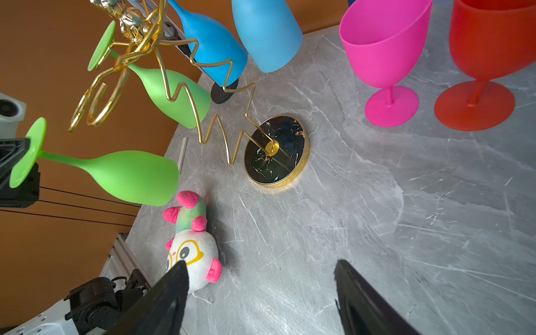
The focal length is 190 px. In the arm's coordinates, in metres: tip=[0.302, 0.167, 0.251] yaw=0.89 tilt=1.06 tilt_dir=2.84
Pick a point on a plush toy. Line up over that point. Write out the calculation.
Plush toy: pixel (192, 246)
Spot straight below the gripper: (350, 266)
Error right in the image ≈ -0.271 m
Error up in the image ≈ 0.034 m
Image right, in the arm's axes = (cos(yaw), sin(yaw)) = (cos(0.89), sin(0.89)) = (0.629, 0.777)
Image up, in the arm's axes = (-sin(yaw), cos(yaw)) = (-0.777, 0.629)
Move = error right × image right + error up × image up = -0.271 × (0.629, 0.777) + 0.034 × (-0.777, 0.629) = (-0.197, -0.189) m
Target = tip + move = (0.302, 0.167) + (-0.197, -0.189) = (0.105, -0.022) m
Distance to move = √((-0.197)² + (-0.189)²) = 0.273 m
Already lined up (within 0.02 m)? 0.273 ≥ 0.02, so no
